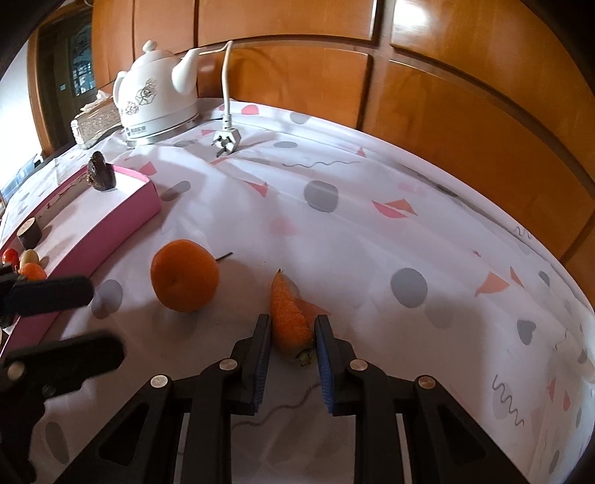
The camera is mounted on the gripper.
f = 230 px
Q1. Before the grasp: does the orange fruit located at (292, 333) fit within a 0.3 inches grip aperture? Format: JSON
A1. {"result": false}

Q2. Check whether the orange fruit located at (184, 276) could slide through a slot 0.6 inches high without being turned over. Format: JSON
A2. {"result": false}

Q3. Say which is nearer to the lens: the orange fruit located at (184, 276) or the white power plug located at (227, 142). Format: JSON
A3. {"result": "orange fruit"}

